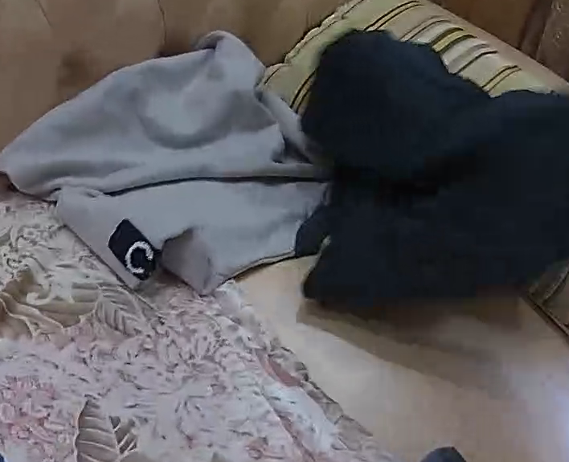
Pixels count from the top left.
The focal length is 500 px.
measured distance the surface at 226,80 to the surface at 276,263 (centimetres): 22.1
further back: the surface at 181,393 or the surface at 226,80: surface at 226,80
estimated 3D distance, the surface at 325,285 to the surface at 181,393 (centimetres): 15.6
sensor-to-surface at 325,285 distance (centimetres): 39.7
